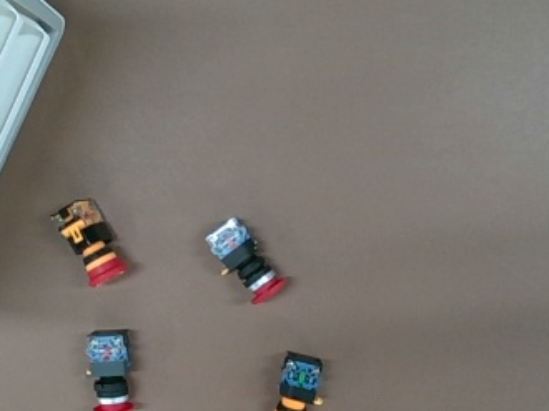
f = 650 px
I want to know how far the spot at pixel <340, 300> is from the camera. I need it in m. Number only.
0.607

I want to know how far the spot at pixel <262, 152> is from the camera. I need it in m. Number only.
0.600

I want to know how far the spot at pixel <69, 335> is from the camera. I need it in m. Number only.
0.601

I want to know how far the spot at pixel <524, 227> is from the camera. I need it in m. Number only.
0.609

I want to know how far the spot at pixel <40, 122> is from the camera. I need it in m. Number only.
0.593

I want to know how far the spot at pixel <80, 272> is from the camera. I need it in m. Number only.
0.599

